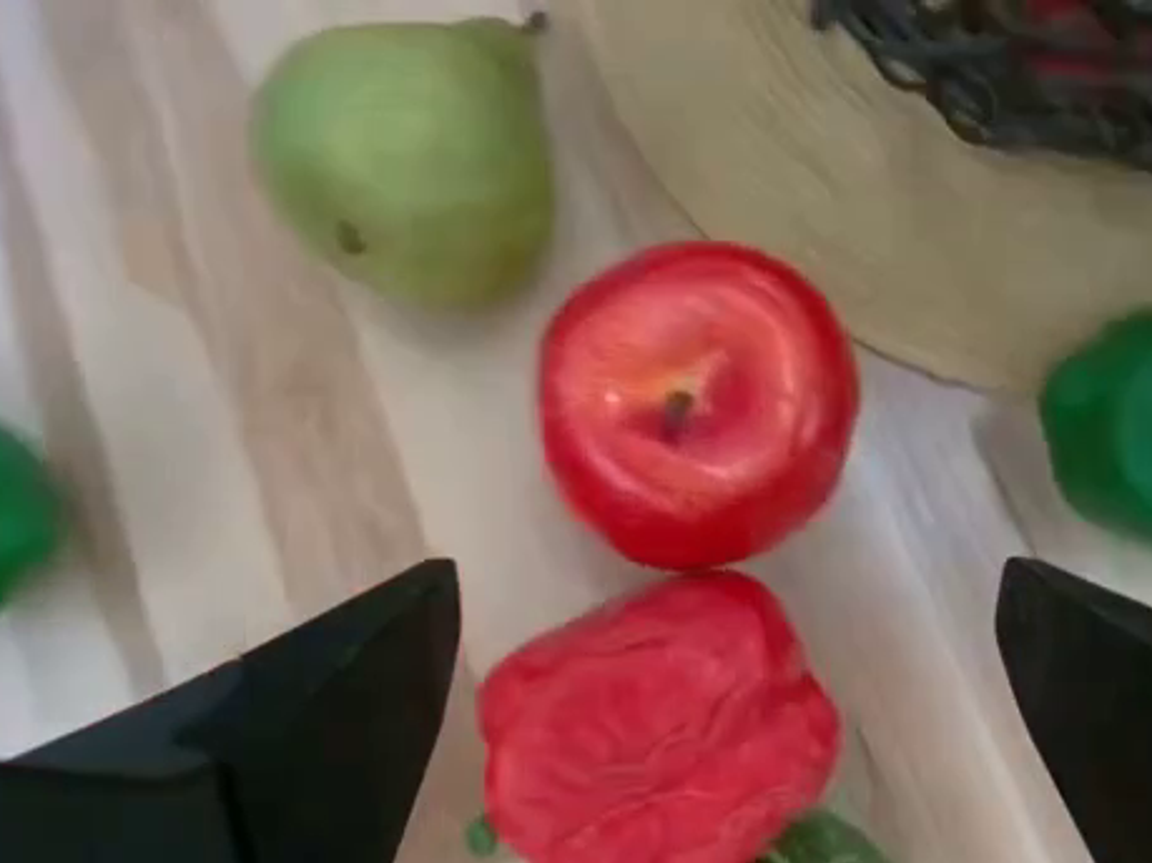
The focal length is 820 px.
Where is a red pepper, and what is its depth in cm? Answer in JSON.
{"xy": [656, 736], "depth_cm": 17.3}
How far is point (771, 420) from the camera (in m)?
0.174
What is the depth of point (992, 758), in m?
0.222
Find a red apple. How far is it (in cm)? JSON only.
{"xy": [696, 397], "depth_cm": 17.6}
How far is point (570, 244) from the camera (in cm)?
25.7
